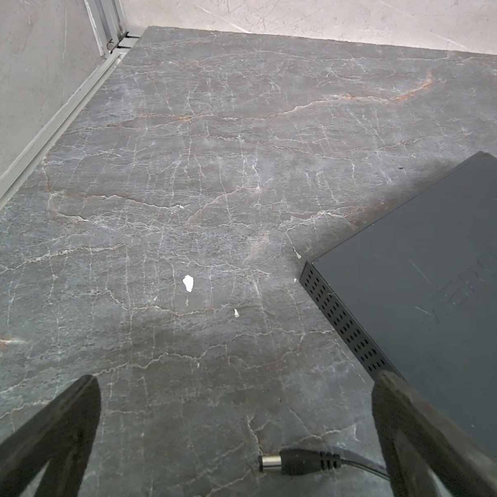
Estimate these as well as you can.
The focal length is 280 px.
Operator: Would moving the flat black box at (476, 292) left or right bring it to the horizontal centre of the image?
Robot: left
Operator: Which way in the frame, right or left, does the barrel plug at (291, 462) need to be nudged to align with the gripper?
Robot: left
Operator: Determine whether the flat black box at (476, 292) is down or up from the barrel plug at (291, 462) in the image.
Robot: up
